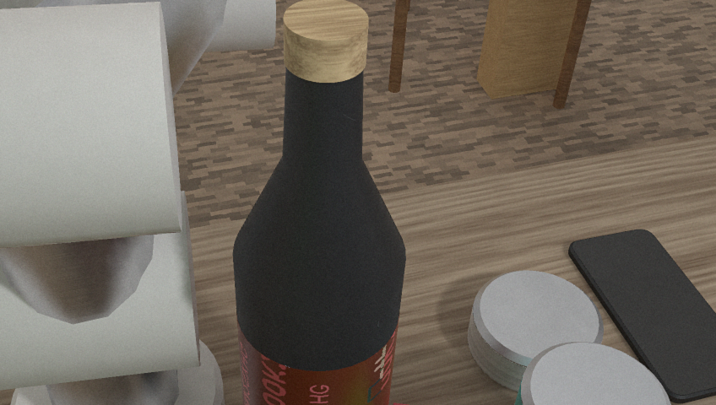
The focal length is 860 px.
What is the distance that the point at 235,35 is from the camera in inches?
19.18

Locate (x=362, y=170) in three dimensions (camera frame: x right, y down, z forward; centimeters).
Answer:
(0.2, -1.3, 34.2)

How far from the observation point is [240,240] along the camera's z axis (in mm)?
368

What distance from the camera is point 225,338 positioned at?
57.4cm

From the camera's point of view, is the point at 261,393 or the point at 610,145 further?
the point at 610,145

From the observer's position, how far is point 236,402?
536mm

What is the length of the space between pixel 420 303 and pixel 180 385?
0.184 metres

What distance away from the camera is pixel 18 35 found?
0.987ft

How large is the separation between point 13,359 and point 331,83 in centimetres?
21.0

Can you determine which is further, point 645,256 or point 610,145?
point 610,145

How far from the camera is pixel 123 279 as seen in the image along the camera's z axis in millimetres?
384

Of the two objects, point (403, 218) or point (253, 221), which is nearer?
point (253, 221)

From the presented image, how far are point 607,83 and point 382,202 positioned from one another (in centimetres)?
181.9

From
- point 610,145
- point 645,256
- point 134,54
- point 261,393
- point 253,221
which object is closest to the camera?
point 134,54

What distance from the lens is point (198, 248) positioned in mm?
636

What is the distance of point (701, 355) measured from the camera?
1.878 feet

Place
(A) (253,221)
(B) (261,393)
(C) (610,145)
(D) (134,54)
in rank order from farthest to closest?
(C) (610,145), (B) (261,393), (A) (253,221), (D) (134,54)

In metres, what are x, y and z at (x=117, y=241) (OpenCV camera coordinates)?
(-0.101, 0.016, 0.361)

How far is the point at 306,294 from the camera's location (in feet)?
1.135

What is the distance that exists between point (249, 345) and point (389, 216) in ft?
0.284

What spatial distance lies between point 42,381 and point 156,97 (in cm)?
18.8

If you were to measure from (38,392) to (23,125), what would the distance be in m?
0.253

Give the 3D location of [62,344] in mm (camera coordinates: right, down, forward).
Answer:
(-137, 66, 397)
